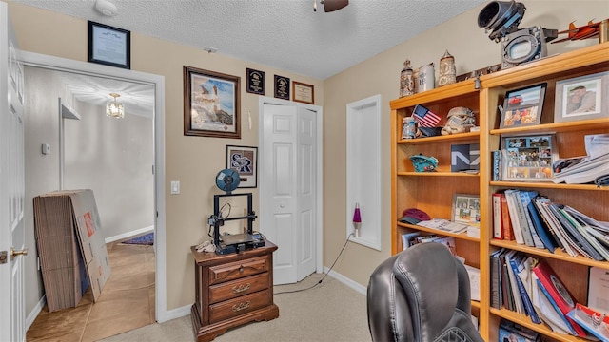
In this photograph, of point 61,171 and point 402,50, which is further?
point 61,171

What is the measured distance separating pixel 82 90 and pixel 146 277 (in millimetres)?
2805

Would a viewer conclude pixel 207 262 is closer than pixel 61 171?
Yes

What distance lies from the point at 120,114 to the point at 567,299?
5306 mm

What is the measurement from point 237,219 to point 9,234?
153cm

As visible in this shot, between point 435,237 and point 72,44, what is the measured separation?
3126 mm

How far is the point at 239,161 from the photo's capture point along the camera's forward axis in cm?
277

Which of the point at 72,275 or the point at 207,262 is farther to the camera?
the point at 72,275

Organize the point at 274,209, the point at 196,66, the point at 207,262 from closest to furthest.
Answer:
the point at 207,262
the point at 196,66
the point at 274,209

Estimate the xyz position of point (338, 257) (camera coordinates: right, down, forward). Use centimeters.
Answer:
(41, 105, 319)

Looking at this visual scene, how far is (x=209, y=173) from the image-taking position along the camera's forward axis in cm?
261

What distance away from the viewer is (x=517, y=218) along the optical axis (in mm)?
1517

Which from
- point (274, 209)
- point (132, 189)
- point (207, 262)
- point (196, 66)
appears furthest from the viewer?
point (132, 189)

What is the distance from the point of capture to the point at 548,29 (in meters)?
1.47

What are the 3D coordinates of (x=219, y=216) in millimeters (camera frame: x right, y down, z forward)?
(-781, 415, 2430)

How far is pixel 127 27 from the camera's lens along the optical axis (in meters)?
2.13

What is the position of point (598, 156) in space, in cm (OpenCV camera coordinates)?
(139, -7, 125)

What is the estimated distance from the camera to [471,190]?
6.29 feet

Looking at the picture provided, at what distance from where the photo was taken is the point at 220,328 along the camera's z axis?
2.10m

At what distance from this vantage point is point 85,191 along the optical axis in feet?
10.6

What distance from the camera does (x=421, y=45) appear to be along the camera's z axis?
88.8 inches

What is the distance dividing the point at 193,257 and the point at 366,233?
1.80 metres

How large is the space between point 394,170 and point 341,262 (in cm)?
151
